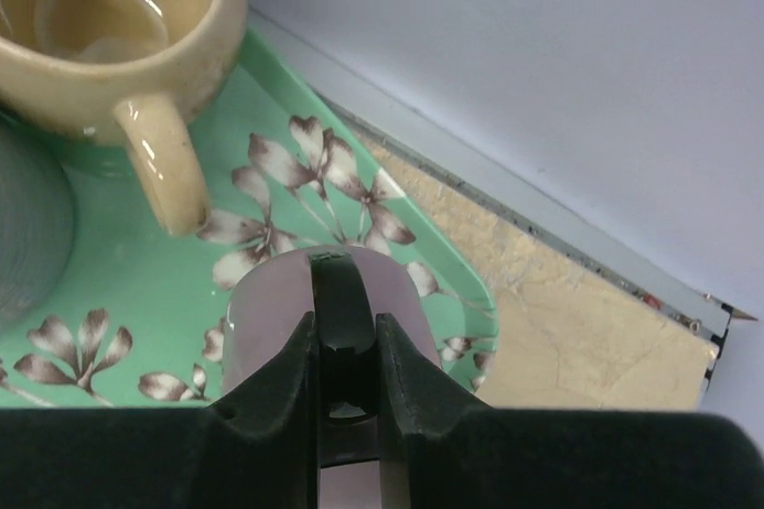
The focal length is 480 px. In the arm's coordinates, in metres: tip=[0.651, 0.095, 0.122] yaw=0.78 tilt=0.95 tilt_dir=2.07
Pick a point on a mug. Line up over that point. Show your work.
Mug: pixel (105, 68)
Spot straight below the gripper: (282, 302)
Error right in the image ≈ -0.070 m
Error up in the image ≈ 0.071 m
Image right, in the arm's axes = (cos(yaw), sin(yaw)) = (cos(0.78), sin(0.78)) = (0.711, 0.703)
Image up, in the arm's axes = (-sin(yaw), cos(yaw)) = (-0.703, 0.711)
Move = error right · image right + error up · image up = -0.070 · (0.711, 0.703) + 0.071 · (-0.703, 0.711) = (-0.100, 0.001) m
Target = tip + move = (0.651, 0.095) + (-0.100, 0.001) = (0.551, 0.096) m
Length of the move = √((-0.100)² + 0.001²) = 0.100 m
Lined up already (within 0.02 m)? 0.100 ≥ 0.02, so no
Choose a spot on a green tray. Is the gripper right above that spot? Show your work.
Green tray: pixel (141, 294)
Spot straight below the gripper: (282, 302)
Error right in the image ≈ -0.066 m
Error up in the image ≈ 0.005 m
Image right, in the arm's axes = (cos(yaw), sin(yaw)) = (cos(0.78), sin(0.78)) = (0.711, 0.703)
Image up, in the arm's axes = (-sin(yaw), cos(yaw)) = (-0.703, 0.711)
Move = error right · image right + error up · image up = -0.066 · (0.711, 0.703) + 0.005 · (-0.703, 0.711) = (-0.050, -0.043) m
Target = tip + move = (0.651, 0.095) + (-0.050, -0.043) = (0.601, 0.052) m
Length of the move = √((-0.050)² + (-0.043)²) = 0.066 m
Lined up (within 0.02 m)? 0.066 ≥ 0.02, so no
